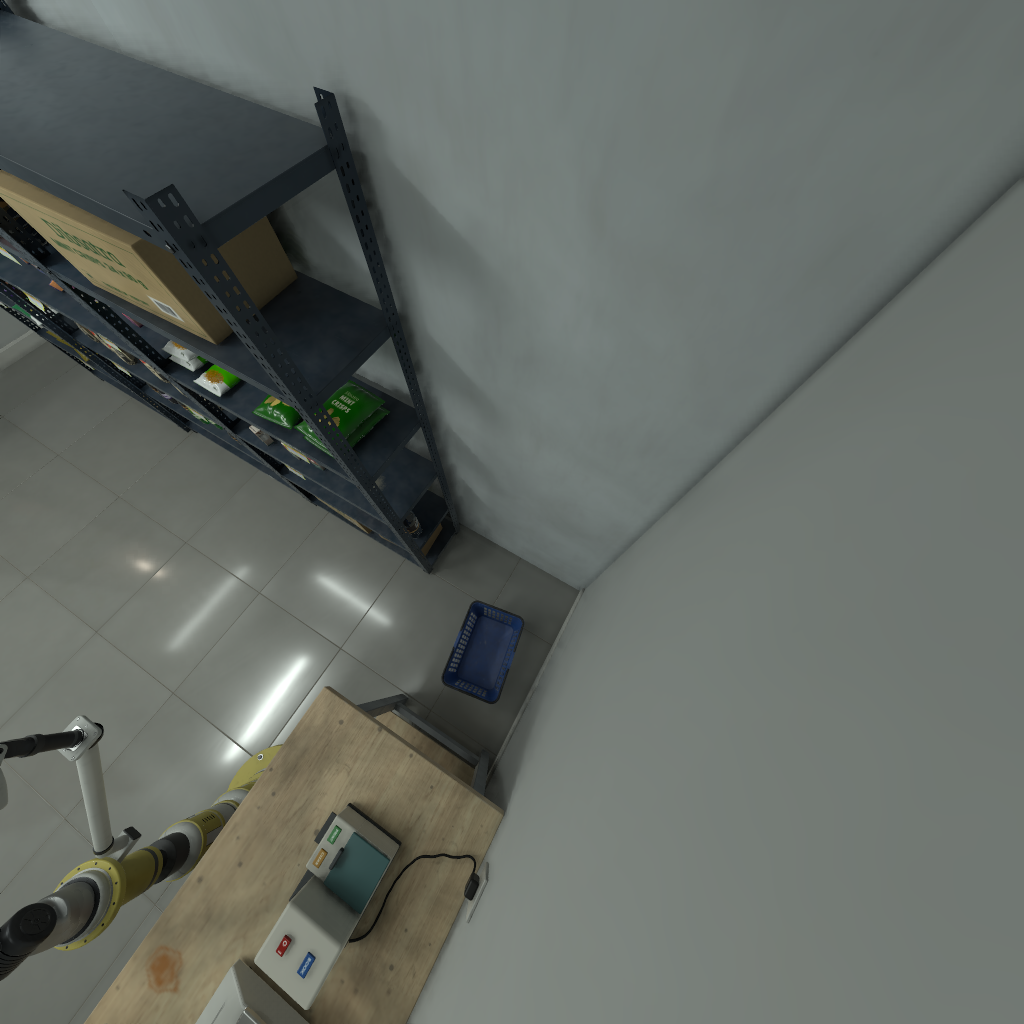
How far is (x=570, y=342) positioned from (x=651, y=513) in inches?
23.07

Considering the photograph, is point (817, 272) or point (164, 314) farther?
point (164, 314)

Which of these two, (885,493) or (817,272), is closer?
(885,493)

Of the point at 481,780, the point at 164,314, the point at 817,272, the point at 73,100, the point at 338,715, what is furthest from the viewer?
the point at 481,780

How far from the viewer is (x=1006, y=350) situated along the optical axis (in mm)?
257

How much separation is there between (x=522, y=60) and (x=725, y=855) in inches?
32.75

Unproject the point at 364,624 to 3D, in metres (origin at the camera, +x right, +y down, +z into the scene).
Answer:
(-0.835, 0.637, 2.060)

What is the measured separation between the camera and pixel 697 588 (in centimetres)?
55.8

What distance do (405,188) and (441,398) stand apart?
575 millimetres

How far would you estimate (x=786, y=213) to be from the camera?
1.427ft

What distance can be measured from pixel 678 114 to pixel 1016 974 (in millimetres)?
678

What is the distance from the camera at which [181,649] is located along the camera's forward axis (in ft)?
6.508

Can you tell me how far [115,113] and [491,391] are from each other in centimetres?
80.2

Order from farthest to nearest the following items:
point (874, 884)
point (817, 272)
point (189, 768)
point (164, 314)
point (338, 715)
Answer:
point (189, 768) → point (338, 715) → point (164, 314) → point (817, 272) → point (874, 884)

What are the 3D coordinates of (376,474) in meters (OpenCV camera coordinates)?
(-0.435, -0.120, 1.168)

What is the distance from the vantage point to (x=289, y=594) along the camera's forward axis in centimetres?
211.4

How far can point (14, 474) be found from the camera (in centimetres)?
236.7

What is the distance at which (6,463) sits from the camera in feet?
7.862

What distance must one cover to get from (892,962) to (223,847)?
1.424 metres

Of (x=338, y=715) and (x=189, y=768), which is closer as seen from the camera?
(x=338, y=715)

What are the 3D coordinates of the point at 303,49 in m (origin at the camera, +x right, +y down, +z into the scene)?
(-0.321, -0.712, 0.561)

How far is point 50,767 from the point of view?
176.1 centimetres

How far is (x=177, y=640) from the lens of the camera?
2001 millimetres
